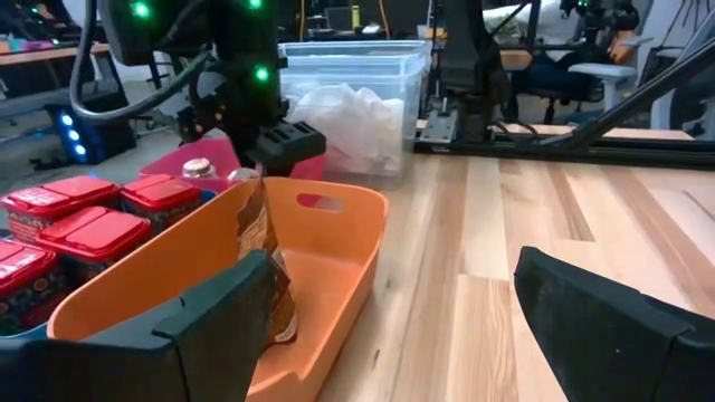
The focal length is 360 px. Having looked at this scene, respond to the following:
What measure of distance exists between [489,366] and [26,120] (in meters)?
4.123

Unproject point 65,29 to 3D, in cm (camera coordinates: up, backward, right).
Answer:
(155.5, -317.9, -262.1)

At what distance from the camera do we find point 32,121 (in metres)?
3.076

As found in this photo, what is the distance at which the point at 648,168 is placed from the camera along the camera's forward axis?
54.7cm

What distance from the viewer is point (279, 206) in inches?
14.15

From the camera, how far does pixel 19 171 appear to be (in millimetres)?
2952

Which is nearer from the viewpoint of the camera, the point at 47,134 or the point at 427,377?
the point at 427,377

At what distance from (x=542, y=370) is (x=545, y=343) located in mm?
206

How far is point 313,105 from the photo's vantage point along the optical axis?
1.509 feet

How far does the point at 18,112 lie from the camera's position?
2.842m

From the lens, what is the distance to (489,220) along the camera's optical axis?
17.18 inches

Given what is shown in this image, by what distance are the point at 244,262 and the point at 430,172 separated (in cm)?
49.9

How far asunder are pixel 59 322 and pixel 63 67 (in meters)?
4.012

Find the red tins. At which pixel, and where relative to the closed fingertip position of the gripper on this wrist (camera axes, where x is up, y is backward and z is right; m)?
(83, 228), offset (0.002, -0.156, -0.216)

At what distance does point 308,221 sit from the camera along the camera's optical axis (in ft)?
1.177

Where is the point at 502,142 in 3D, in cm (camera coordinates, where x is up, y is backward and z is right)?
(10.4, -60.2, 23.6)

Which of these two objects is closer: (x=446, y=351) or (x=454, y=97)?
(x=446, y=351)

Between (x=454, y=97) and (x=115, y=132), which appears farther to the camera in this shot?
(x=115, y=132)
